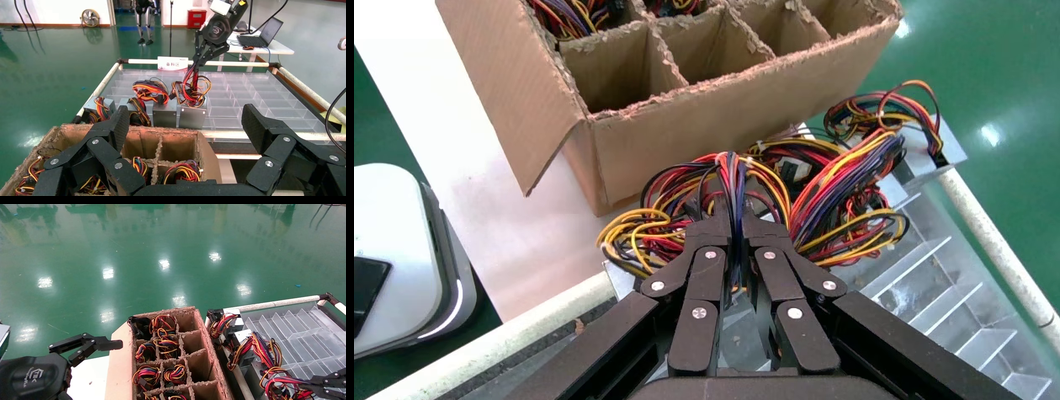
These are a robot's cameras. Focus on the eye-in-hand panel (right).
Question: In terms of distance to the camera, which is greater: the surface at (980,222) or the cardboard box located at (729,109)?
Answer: the surface at (980,222)

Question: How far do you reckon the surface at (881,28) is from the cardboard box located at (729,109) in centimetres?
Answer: 21.0 centimeters

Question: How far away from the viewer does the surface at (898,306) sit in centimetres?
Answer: 51.3 centimeters

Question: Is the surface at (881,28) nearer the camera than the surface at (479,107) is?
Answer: yes

